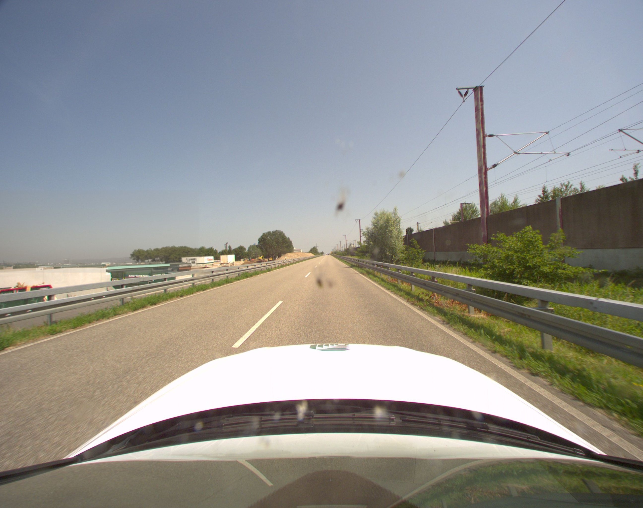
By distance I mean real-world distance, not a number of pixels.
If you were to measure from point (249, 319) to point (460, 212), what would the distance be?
264 feet

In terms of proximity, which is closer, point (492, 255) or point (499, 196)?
point (492, 255)

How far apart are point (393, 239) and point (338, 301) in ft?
56.6

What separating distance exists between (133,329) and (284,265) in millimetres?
25556

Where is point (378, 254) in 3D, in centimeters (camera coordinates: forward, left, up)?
(2410, -531, -20)

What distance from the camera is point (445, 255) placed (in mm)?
20996

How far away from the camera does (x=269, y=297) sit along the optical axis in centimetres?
863

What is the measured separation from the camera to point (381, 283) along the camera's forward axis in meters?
11.5

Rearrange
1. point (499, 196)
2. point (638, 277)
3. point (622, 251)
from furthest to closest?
point (499, 196)
point (622, 251)
point (638, 277)

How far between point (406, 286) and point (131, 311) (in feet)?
33.1

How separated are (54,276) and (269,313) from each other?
30160mm

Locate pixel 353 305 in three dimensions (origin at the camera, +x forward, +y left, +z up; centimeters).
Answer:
(700, -79, -152)

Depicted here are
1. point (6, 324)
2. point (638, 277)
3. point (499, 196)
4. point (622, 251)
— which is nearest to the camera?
point (6, 324)

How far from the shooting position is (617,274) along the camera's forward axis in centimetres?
815

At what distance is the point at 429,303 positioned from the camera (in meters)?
6.88

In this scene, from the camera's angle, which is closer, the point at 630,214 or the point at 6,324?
the point at 6,324

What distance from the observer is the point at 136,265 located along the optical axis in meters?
34.3

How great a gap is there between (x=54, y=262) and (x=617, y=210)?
130ft

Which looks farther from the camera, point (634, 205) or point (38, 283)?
point (38, 283)

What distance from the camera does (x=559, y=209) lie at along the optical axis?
10491 mm

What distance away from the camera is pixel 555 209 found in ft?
35.1

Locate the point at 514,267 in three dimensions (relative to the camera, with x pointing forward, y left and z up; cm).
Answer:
(743, -582, -44)

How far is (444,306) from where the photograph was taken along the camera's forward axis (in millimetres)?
6456
